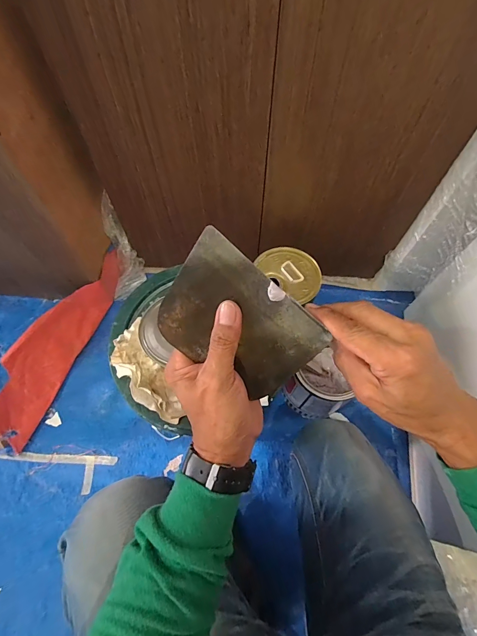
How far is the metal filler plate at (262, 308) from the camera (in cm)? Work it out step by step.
Endpoints: (187, 258), (305, 366)
Physical size: about 14.0 cm
Size in the image = sqrt((305 - 187)^2 + (366 - 258)^2) = 160 px
Focal length: about 330 px
Depth = focal length * physical size / size in the image = 330 * 14.0 / 160 = 28.9 cm
